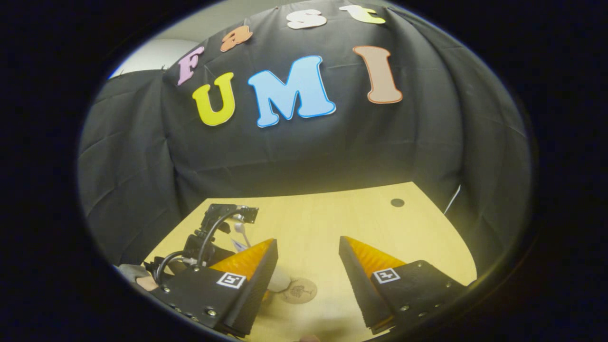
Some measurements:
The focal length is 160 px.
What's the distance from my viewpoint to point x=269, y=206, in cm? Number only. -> 63.4
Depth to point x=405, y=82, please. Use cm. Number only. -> 37.3
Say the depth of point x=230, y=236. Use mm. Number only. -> 455
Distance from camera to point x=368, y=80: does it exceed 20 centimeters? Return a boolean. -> true
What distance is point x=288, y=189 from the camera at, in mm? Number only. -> 744
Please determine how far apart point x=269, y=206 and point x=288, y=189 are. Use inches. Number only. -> 6.0
